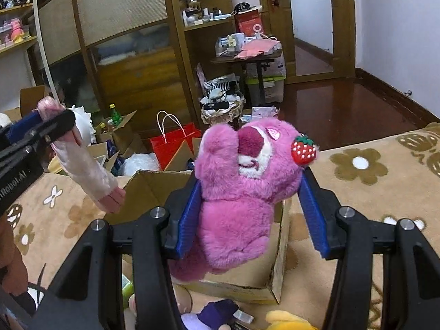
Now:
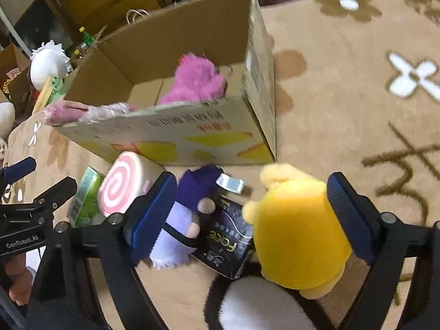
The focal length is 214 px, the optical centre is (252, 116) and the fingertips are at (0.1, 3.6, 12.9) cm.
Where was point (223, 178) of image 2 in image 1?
[238, 312]
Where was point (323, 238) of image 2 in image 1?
out of view
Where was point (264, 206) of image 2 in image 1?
out of view
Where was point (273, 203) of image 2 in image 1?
out of view
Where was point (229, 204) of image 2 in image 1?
[240, 328]
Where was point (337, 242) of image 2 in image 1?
out of view
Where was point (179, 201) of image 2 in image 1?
[204, 322]
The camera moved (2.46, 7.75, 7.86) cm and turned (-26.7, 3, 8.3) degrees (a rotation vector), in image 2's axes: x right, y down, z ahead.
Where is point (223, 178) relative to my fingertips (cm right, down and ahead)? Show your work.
Same point in image 1: (238, 312)
Lens distortion: too large to triangulate
Estimated depth ≈ 17.6 cm
Right of the camera ≈ -2.5 cm
Down from the camera ≈ 5.3 cm
Offset = (right, down, depth) - fingertips = (-2.5, 5.3, 17.6) - (0.1, 3.6, 12.9) = (-2.6, 1.7, 4.7) cm
Between the fingers? no
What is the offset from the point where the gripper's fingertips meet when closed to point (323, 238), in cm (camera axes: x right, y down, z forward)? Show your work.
Same point in image 1: out of view, so can't triangulate
Estimated depth ≈ 11.9 cm
Right of the camera ≈ 4.7 cm
Down from the camera ≈ 8.1 cm
Offset = (right, down, depth) - fingertips = (4.7, 8.1, 11.9) - (0.1, 3.6, 12.9) = (4.6, 4.5, -1.0) cm
Between the fingers? no
